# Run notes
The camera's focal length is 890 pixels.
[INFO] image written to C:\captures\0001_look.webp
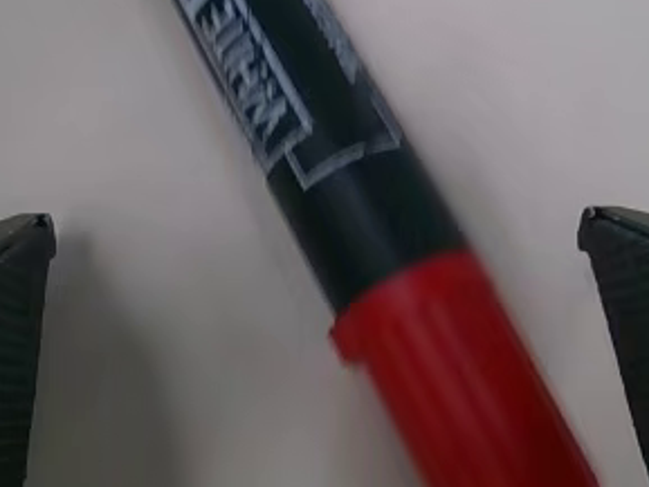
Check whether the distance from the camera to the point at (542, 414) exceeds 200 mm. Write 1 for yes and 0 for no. 0
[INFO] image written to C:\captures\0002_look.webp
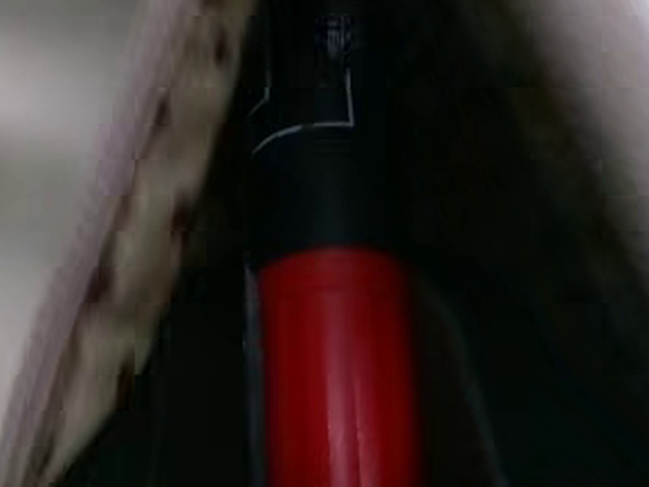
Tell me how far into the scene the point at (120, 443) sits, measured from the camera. Around 61 mm.
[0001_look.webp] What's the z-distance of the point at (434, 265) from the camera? Around 106 mm.
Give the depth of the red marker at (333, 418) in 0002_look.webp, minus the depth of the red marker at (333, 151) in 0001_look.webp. -42 mm.
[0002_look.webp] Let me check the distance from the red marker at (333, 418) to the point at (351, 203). Around 18 mm.
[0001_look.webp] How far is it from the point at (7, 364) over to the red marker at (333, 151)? Around 48 mm.
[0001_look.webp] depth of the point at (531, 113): Around 129 mm.
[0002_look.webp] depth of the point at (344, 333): Around 71 mm.
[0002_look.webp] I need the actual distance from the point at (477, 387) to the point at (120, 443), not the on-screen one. Around 25 mm.
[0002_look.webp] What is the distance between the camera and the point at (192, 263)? Around 75 mm.
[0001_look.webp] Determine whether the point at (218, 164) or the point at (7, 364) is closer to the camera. The point at (7, 364).
